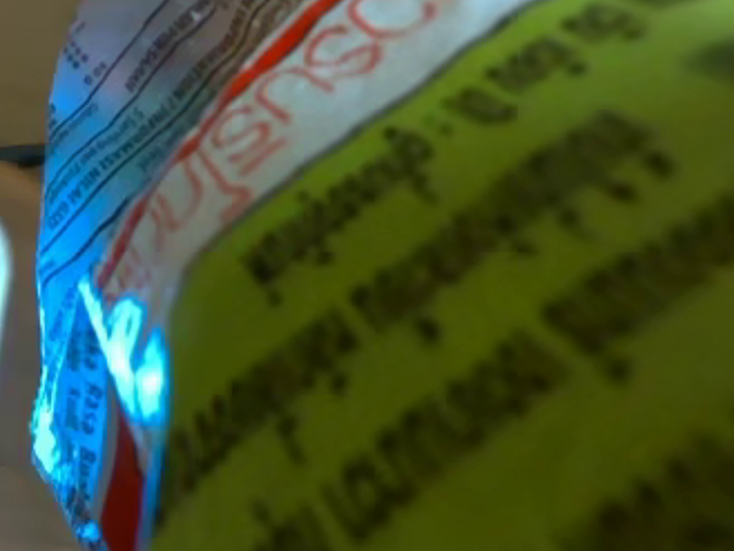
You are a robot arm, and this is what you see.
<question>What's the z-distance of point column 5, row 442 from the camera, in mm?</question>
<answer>288 millimeters, roughly.</answer>
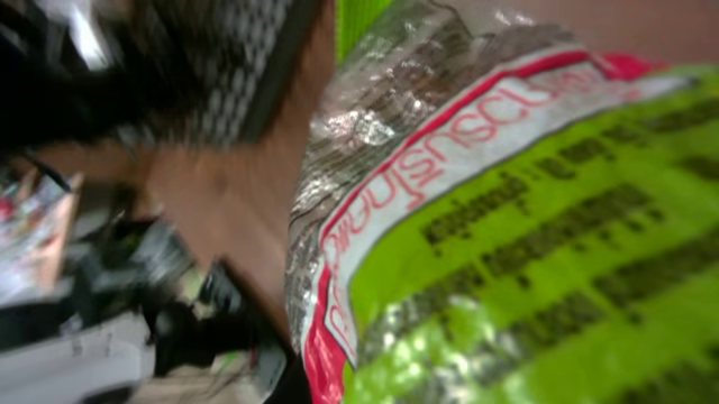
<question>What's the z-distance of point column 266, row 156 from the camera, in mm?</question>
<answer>575 millimeters, roughly.</answer>
